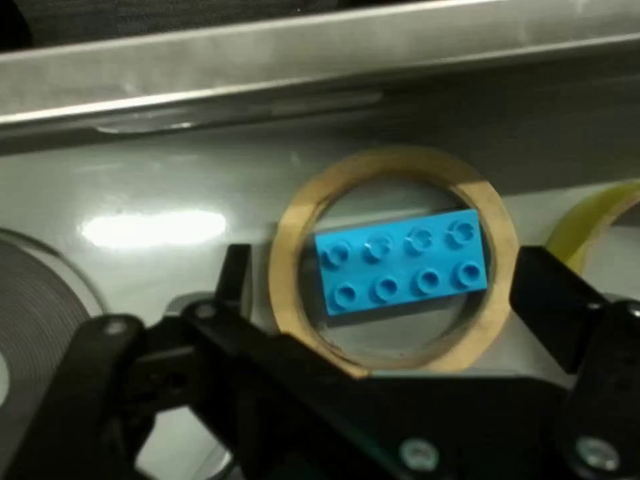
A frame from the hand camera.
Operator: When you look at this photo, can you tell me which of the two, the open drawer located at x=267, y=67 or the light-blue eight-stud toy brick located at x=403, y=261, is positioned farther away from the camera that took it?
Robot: The light-blue eight-stud toy brick.
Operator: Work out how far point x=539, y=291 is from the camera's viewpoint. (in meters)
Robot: Approximately 0.149 meters.
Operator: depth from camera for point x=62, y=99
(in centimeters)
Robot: Approximately 15.7 centimeters.
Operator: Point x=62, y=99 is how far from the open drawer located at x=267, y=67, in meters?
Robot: Approximately 0.068 meters.
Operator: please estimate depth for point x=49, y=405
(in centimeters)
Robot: Approximately 8.1 centimeters.
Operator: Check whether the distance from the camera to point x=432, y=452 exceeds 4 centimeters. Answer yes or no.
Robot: Yes.
